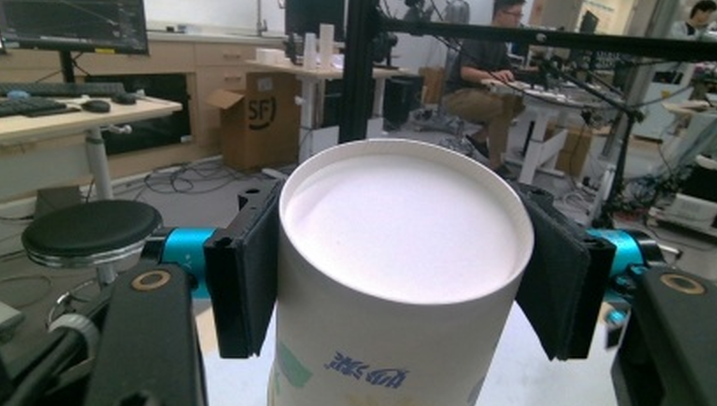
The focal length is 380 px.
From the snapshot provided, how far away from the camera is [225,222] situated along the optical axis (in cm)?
196.9

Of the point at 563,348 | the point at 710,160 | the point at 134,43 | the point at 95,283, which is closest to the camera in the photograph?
the point at 563,348

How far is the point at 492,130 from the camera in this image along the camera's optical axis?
2.941m

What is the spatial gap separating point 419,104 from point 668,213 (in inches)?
115.63

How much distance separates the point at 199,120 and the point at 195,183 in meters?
0.527

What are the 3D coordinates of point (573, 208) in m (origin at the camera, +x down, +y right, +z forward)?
(0.034, 1.402, 2.477)

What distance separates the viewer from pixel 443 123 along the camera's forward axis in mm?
4199

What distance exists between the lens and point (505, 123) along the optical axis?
2894 mm

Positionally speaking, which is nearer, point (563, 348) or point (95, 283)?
point (563, 348)

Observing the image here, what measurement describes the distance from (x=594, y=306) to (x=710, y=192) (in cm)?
313.4

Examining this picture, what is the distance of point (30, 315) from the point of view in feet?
4.135

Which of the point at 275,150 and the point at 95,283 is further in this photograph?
the point at 275,150

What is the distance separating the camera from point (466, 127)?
138.89 inches

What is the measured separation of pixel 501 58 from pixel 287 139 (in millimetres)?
1689

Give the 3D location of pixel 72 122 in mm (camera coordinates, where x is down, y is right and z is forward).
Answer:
(-241, -851, 1126)

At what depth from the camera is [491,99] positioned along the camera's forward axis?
282.6 cm

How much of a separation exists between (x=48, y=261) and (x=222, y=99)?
1.716 metres

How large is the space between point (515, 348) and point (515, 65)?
9.660ft

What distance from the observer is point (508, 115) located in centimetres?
287.3

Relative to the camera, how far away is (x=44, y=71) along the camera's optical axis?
6.058ft

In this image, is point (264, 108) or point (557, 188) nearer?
point (264, 108)

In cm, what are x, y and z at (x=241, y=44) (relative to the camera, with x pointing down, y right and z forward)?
(-112.8, -83.2, 270.9)

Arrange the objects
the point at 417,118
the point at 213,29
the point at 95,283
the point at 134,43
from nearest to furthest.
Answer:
the point at 95,283, the point at 134,43, the point at 213,29, the point at 417,118
